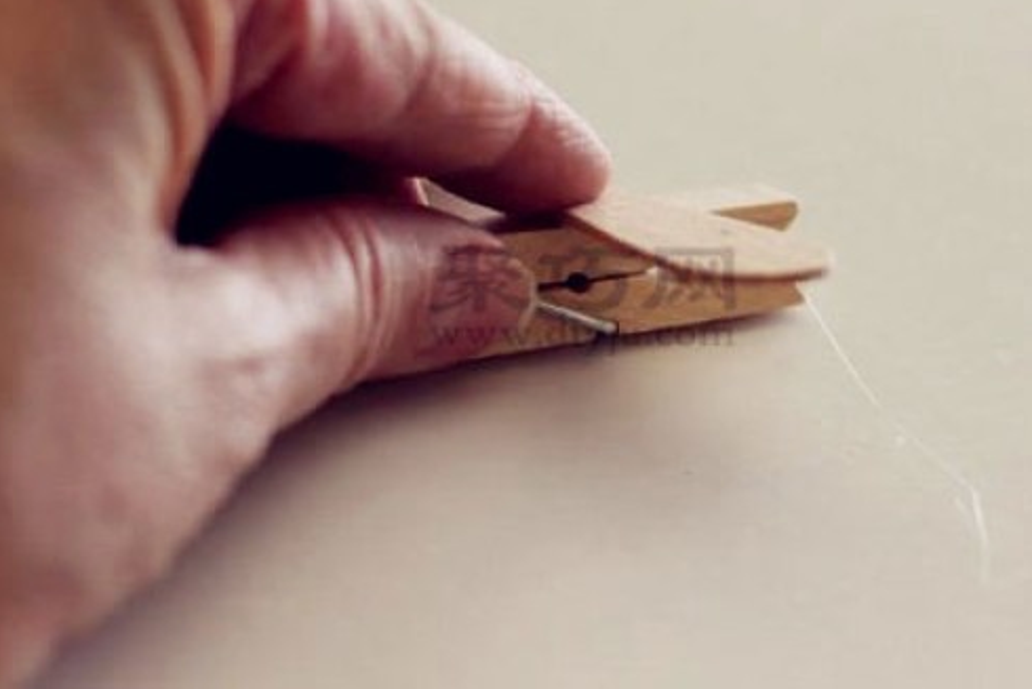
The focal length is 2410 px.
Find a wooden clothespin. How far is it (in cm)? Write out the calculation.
Location: (651, 264)
Opposite edges: (437, 205), (828, 251)
Span in the image = sqrt((828 - 437)^2 + (251 - 205)^2) = 394 px
Real span ≈ 6.1 cm
Depth = focal length * real span / span in the image = 2410 * 6.1 / 394 = 37.3 cm
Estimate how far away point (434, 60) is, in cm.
34.2
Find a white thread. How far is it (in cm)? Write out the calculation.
Location: (919, 445)
Opposite edges: (805, 296), (990, 578)
Span in the image = sqrt((990 - 805)^2 + (578 - 296)^2) = 337 px
Real span ≈ 4.9 cm
Depth = focal length * real span / span in the image = 2410 * 4.9 / 337 = 35.0 cm
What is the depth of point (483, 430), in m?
0.357
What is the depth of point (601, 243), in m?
0.370
